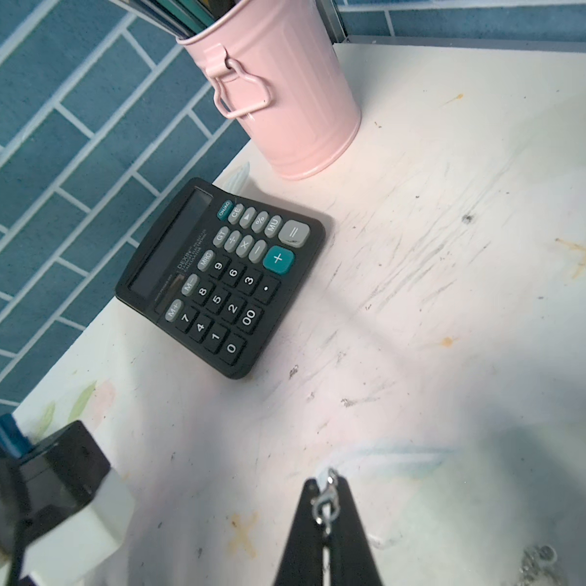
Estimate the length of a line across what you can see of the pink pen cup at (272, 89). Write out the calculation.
Physical span ≈ 8.6 cm
Edges: (226, 117), (334, 53)
Span in pixels = √((334 - 226)² + (117 - 53)²) = 126 px
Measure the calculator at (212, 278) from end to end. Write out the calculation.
Physical span ≈ 11.5 cm
Edges: (176, 339), (258, 202)
Span in pixels = √((258 - 176)² + (339 - 202)²) = 160 px
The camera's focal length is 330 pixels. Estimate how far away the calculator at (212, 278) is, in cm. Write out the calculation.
Distance = focal length · physical span / span in pixels = 330 · 11.5 / 160 = 23.7 cm
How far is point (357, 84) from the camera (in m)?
0.31
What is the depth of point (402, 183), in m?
0.23
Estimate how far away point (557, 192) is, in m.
0.18
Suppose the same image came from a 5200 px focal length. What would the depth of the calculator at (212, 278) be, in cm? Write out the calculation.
Distance = focal length · physical span / span in pixels = 5200 · 11.5 / 160 = 373.8 cm
